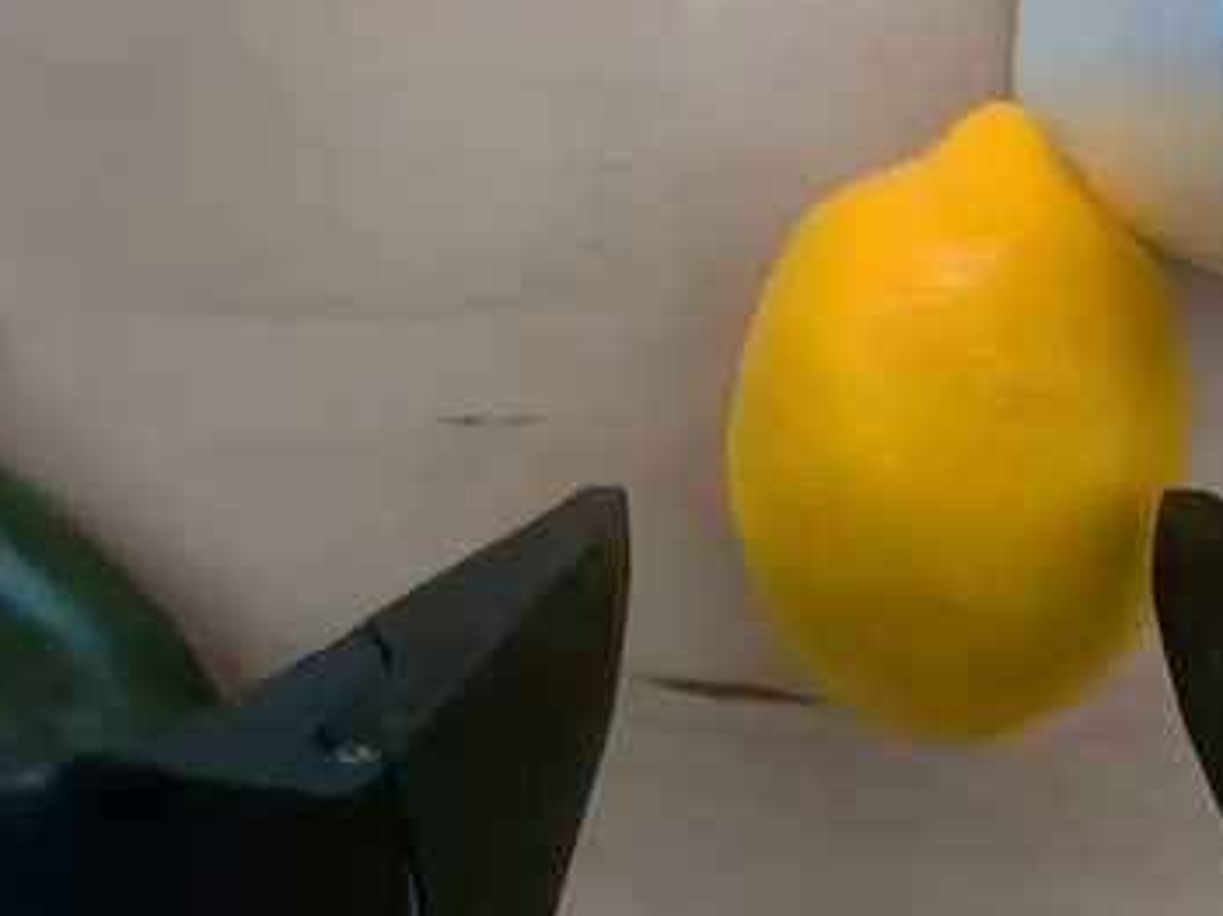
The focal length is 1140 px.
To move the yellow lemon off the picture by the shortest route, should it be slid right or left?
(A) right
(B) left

A

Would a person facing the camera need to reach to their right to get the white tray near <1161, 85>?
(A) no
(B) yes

A

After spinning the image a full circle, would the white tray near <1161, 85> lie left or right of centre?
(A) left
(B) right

B

